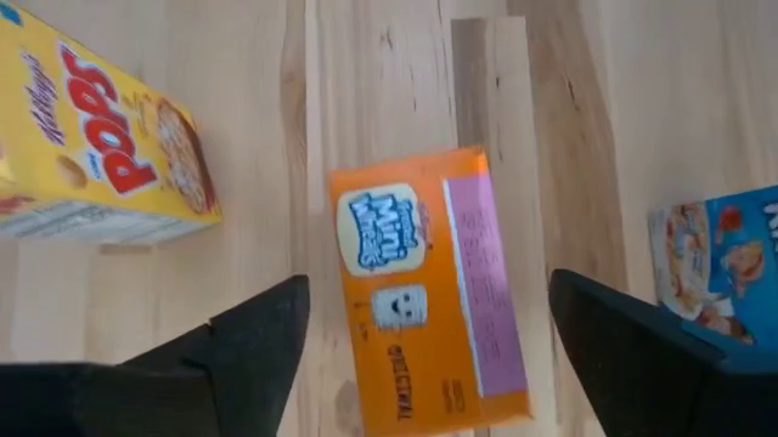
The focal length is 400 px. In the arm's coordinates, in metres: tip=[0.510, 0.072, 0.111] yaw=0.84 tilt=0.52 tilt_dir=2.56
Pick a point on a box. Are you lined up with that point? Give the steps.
Box: at (106, 182)
Going straight down, the gripper lands at: (434, 284)
Offset right in the image ≈ -0.122 m
Offset up in the image ≈ 0.037 m
Image right, in the arm's axes = (cos(yaw), sin(yaw)) = (cos(0.84), sin(0.84)) = (0.667, 0.745)
Image up, in the arm's axes = (-sin(yaw), cos(yaw)) = (-0.745, 0.667)
Move = offset right × image right + offset up × image up = -0.122 × (0.667, 0.745) + 0.037 × (-0.745, 0.667) = (-0.109, -0.066) m
New position = tip + move = (0.510, 0.072) + (-0.109, -0.066) = (0.401, 0.006) m
Distance to move = √((-0.109)² + (-0.066)²) = 0.127 m
Lined up (within 0.02 m)? 0.127 ≥ 0.02, so no
